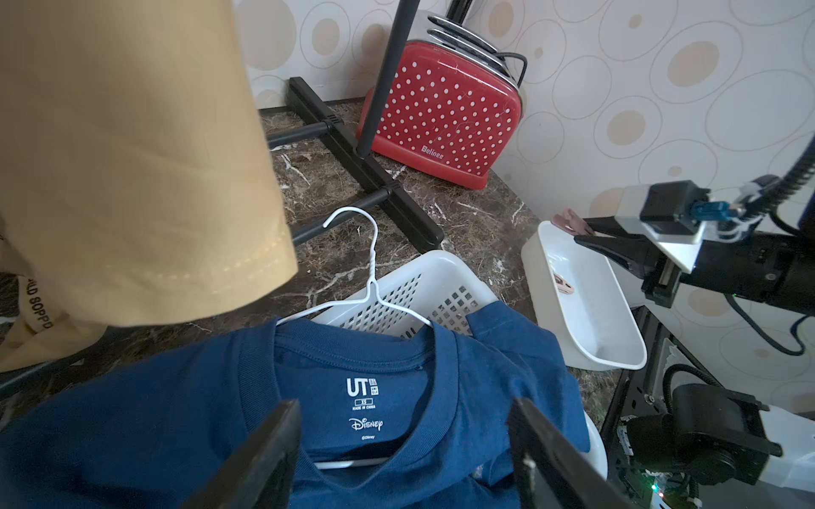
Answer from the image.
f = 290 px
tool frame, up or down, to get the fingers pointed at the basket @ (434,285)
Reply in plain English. In gripper coordinates, pointing straight at the basket @ (434,285) requires the gripper to move down.
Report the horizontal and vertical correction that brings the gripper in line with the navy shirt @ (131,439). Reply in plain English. In the plane normal to the approach direction, the tool must move to align with the navy shirt @ (131,439) by 14.2 cm to the left and 6.0 cm down.
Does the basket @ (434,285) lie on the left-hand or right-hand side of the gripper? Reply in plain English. To center on the basket @ (434,285), the arm must translate right.
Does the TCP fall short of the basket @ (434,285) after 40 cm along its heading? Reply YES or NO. NO
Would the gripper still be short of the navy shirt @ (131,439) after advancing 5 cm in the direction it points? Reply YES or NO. NO
